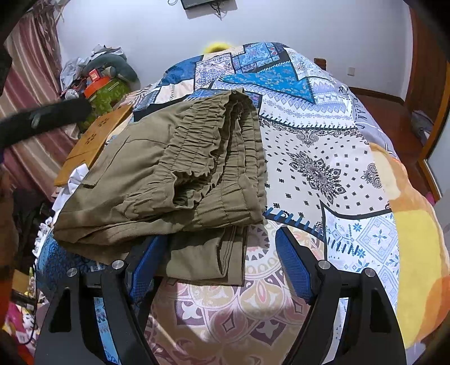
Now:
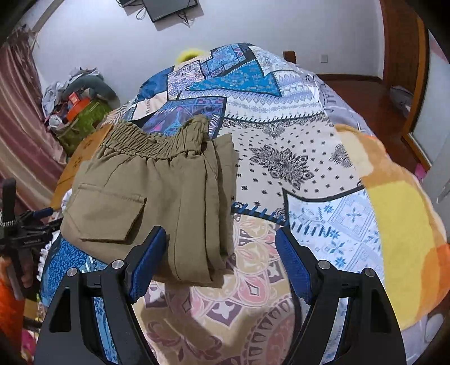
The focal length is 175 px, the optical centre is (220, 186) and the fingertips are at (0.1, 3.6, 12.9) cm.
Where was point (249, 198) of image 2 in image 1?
[294, 207]
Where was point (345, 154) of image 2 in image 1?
[376, 174]
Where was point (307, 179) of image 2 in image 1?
[339, 194]
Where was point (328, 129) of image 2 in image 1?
[362, 146]
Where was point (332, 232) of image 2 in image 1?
[360, 251]
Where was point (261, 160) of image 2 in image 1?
[299, 167]
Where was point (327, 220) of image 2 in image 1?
[356, 238]
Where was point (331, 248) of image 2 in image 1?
[357, 266]
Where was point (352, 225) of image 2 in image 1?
[377, 246]
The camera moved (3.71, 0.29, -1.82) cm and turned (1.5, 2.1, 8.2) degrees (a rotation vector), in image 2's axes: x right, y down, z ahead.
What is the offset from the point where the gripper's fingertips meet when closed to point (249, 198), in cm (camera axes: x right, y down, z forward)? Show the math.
Match in image 1: (294, 207)
Lens distortion: too large to triangulate
Depth by eye ≈ 17.5 cm
Right of the camera = (x - centre x) × depth / focal length = (249 - 220) × 17.5 / 175 = 2.9 cm
Down from the camera = (y - centre y) × depth / focal length = (198 - 186) × 17.5 / 175 = 1.2 cm
From the fingertips = (right, down, depth) - fingertips = (2.9, 1.2, 17.5) - (0.1, 3.6, 12.9) = (2.8, -2.4, 4.6) cm
Between the fingers? no
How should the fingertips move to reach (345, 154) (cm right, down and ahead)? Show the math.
Match in image 1: (376, 174)
Lens distortion: too large to triangulate
Depth by eye ≈ 21.8 cm
Right of the camera ≈ 19.6 cm
Down from the camera ≈ -5.0 cm
From the fingertips = (right, down, depth) - fingertips = (19.6, -5.0, 21.8) - (0.1, 3.6, 12.9) = (19.5, -8.6, 8.9) cm
Between the fingers? no
